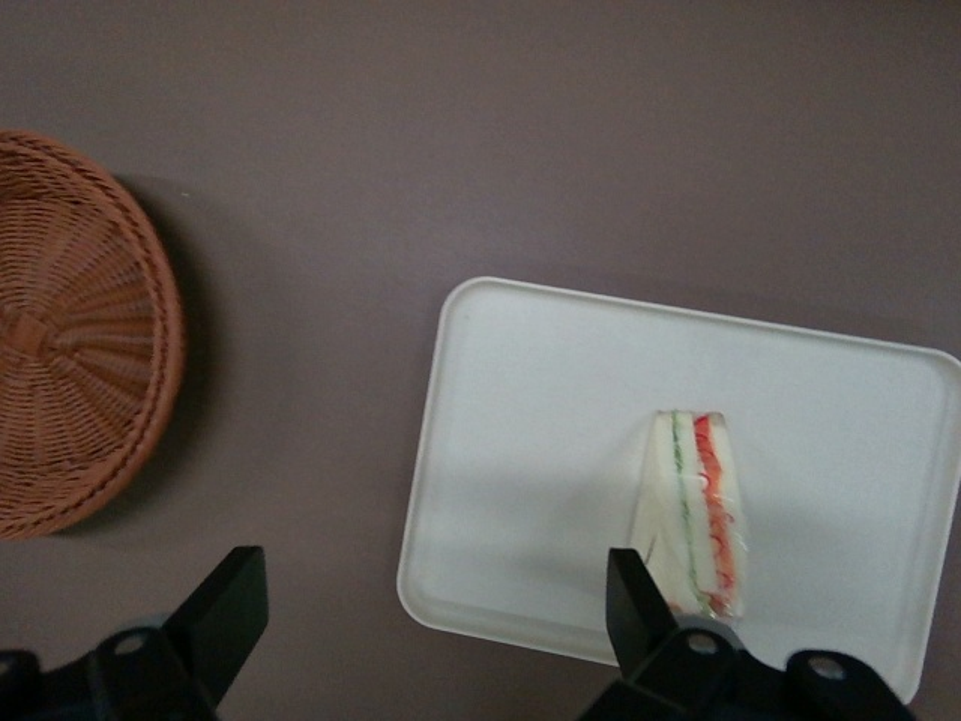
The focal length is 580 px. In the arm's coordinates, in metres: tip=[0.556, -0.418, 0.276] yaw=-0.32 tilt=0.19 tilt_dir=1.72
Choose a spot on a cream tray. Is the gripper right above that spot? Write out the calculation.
Cream tray: at (527, 451)
Where the gripper would land: (499, 440)
Gap right in the picture ≈ 0.022 m
Gap up in the picture ≈ -0.009 m
Picture right, in the arm's axes = (cos(yaw), sin(yaw)) = (cos(-0.32), sin(-0.32)) = (0.949, -0.315)
Picture up, in the arm's axes = (-sin(yaw), cos(yaw)) = (0.315, 0.949)
Move = gap right × picture right + gap up × picture up = 0.022 × (0.949, -0.315) + (-0.009) × (0.315, 0.949) = (0.018, -0.015) m
Target = tip + move = (0.556, -0.418) + (0.018, -0.015) = (0.574, -0.433) m
Length of the move = √(0.018² + (-0.015)²) = 0.023 m
Lined up (within 0.02 m)? 0.023 ≥ 0.02, so no
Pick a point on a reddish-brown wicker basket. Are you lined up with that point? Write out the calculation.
Reddish-brown wicker basket: at (74, 391)
Where the gripper would land: (499, 440)
Gap right in the picture ≈ -0.328 m
Gap up in the picture ≈ 0.039 m
Picture right, in the arm's axes = (cos(yaw), sin(yaw)) = (cos(-0.32), sin(-0.32)) = (0.949, -0.315)
Picture up, in the arm's axes = (-sin(yaw), cos(yaw)) = (0.315, 0.949)
Move = gap right × picture right + gap up × picture up = -0.328 × (0.949, -0.315) + 0.039 × (0.315, 0.949) = (-0.299, 0.140) m
Target = tip + move = (0.556, -0.418) + (-0.299, 0.140) = (0.257, -0.278) m
Length of the move = √((-0.299)² + 0.140²) = 0.330 m
Lined up (within 0.02 m)? 0.330 ≥ 0.02, so no
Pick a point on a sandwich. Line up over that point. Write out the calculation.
Sandwich: at (700, 511)
Where the gripper would land: (499, 440)
Gap right in the picture ≈ 0.131 m
Gap up in the picture ≈ -0.039 m
Picture right, in the arm's axes = (cos(yaw), sin(yaw)) = (cos(-0.32), sin(-0.32)) = (0.949, -0.315)
Picture up, in the arm's axes = (-sin(yaw), cos(yaw)) = (0.315, 0.949)
Move = gap right × picture right + gap up × picture up = 0.131 × (0.949, -0.315) + (-0.039) × (0.315, 0.949) = (0.112, -0.078) m
Target = tip + move = (0.556, -0.418) + (0.112, -0.078) = (0.668, -0.496) m
Length of the move = √(0.112² + (-0.078)²) = 0.136 m
Lined up before moving (within 0.02 m)? 0.136 ≥ 0.02, so no
